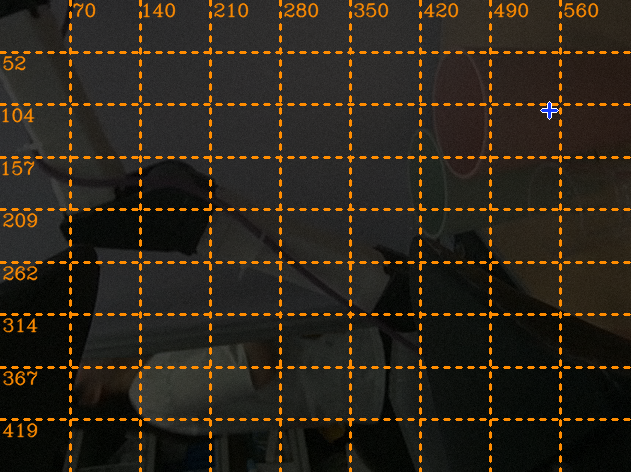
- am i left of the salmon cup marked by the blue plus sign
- yes
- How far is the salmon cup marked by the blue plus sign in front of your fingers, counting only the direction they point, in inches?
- 6.6 in
